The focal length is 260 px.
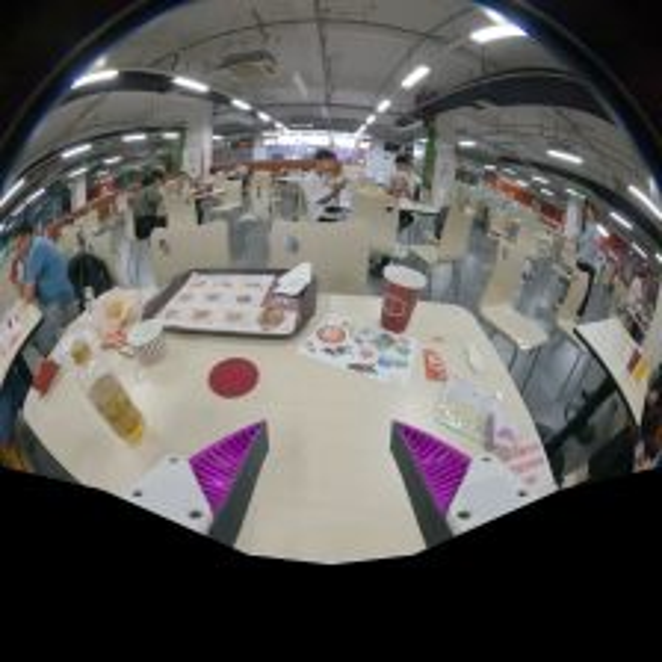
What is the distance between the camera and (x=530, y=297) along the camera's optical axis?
2699 mm

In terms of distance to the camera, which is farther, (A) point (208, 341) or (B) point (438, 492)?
(A) point (208, 341)

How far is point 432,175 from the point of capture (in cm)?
534.0

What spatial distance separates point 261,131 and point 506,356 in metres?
7.94

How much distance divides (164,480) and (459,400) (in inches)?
17.30

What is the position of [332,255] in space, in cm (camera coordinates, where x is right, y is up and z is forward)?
(-0.1, 25.5, 86.7)

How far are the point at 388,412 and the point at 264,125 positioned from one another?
8.20 meters

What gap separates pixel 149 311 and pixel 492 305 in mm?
1554

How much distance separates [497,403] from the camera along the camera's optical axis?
1.268 ft

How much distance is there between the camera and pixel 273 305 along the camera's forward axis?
58.1cm

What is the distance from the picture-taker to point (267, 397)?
0.39m

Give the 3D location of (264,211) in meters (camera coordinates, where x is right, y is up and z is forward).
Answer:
(-0.723, 1.254, 2.473)

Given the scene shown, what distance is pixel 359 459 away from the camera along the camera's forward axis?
31.3cm

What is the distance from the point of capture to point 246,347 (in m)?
0.48

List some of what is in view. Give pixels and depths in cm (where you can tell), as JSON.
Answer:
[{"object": "printed paper sheet", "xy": [362, 347], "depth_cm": 50.1}, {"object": "single red cup", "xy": [403, 297], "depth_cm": 48.5}, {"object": "pale table", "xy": [311, 444], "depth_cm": 32.8}, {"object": "person", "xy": [48, 273]}]

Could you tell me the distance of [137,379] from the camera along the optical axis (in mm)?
371

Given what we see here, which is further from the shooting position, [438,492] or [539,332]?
[539,332]

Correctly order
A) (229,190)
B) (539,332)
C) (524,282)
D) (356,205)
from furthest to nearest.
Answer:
(524,282)
(229,190)
(356,205)
(539,332)
